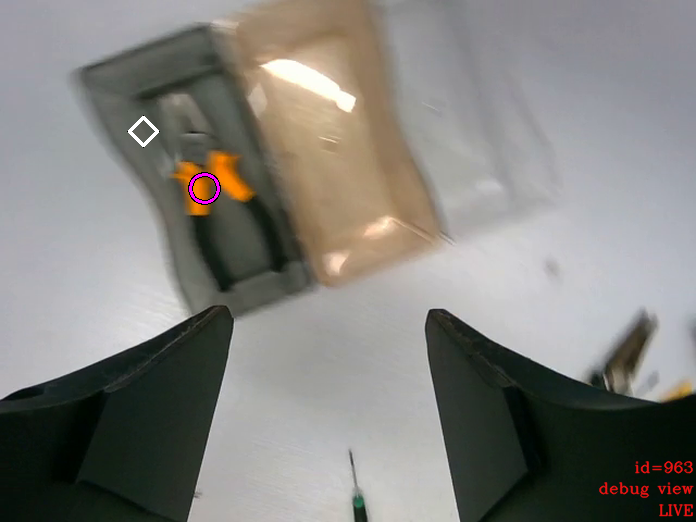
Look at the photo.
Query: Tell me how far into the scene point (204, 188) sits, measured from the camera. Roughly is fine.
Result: around 29 centimeters
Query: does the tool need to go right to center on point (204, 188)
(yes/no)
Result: no
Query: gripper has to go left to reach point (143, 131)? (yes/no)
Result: yes
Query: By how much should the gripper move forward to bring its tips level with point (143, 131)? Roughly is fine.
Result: around 17 centimeters
